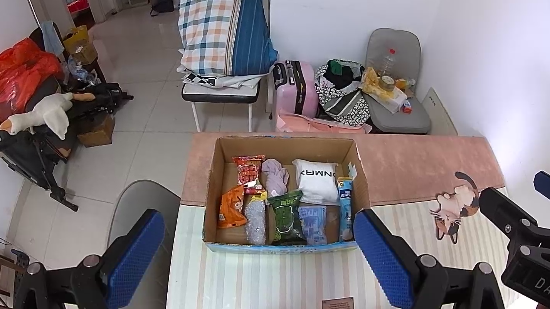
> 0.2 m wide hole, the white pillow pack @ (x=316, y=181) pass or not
Yes.
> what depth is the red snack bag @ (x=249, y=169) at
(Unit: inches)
Approx. 22.6 in.
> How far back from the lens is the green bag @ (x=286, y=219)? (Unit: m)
Approx. 0.484 m.
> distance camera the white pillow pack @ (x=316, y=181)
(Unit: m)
Approx. 0.531 m.
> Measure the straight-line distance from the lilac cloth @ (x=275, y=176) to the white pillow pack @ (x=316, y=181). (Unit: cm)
Approx. 10.1 cm.
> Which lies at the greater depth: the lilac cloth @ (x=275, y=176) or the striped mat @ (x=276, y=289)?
The lilac cloth.
